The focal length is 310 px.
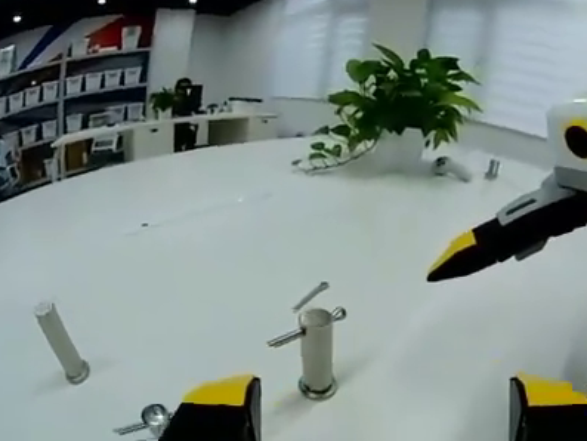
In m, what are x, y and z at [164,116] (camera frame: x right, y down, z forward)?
(-1.413, -1.082, 3.003)

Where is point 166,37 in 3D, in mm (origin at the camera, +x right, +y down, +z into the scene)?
(-2266, -2893, 4183)

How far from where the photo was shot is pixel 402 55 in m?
2.453

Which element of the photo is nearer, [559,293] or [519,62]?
[559,293]

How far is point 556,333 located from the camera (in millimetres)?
214

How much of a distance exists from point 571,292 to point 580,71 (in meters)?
2.240

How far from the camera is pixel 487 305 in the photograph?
0.270 metres

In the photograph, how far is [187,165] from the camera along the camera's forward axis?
0.845 meters

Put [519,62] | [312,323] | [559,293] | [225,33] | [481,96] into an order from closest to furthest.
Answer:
[312,323], [559,293], [519,62], [481,96], [225,33]

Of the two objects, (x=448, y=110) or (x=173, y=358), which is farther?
(x=448, y=110)

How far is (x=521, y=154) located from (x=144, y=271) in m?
2.414

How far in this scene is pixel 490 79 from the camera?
6.210 ft

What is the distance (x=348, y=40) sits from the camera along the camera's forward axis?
9.547 feet

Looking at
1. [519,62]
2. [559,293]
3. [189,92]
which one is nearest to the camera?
[559,293]

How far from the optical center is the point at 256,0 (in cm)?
408.2

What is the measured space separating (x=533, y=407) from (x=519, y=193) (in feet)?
2.942

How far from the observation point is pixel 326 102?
10.770 ft

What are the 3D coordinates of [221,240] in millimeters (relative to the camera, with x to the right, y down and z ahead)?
(-98, 25, 414)

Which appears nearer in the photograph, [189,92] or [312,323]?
[312,323]

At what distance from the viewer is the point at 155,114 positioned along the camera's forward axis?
9.635 feet

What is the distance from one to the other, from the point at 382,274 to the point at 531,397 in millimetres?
272

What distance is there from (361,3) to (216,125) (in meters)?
2.140

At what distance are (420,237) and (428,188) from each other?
12.01 inches
